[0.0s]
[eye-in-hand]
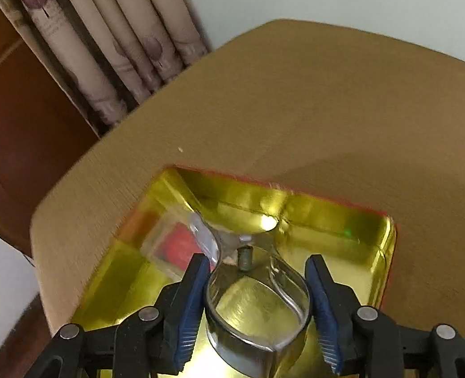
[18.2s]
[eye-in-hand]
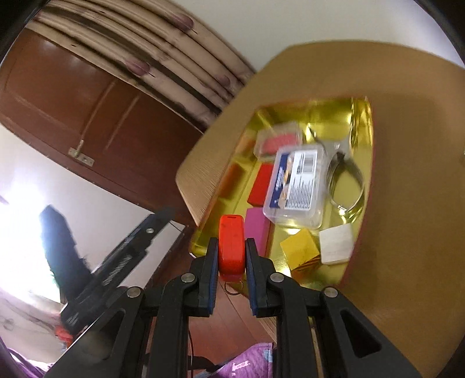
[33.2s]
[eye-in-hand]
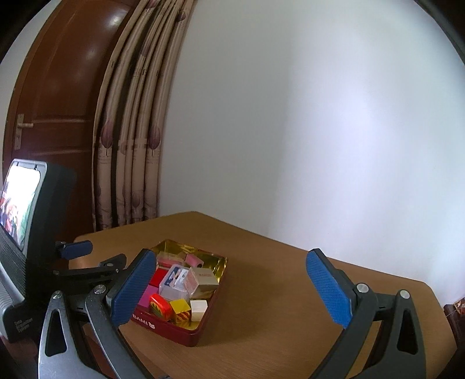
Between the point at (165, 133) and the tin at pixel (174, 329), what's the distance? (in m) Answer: They're about 0.955 m apart.
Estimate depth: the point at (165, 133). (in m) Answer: About 0.919 m.
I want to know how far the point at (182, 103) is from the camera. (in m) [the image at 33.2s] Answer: I'd say 0.837 m.
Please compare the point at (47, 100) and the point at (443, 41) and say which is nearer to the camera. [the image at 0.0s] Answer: Going with the point at (443, 41).
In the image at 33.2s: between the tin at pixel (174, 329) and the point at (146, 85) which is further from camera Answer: I'd go with the point at (146, 85).
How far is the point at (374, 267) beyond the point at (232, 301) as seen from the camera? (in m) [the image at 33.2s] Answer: Close to 0.184 m.
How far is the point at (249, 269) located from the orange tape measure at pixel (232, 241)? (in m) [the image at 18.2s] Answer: Approximately 0.024 m.
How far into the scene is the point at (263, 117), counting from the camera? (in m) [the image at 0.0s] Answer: 0.280 m from the camera.
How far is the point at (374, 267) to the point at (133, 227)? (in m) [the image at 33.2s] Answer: 0.960 m or so.
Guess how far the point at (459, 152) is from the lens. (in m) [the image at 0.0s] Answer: The point at (459, 152) sits about 0.174 m away.
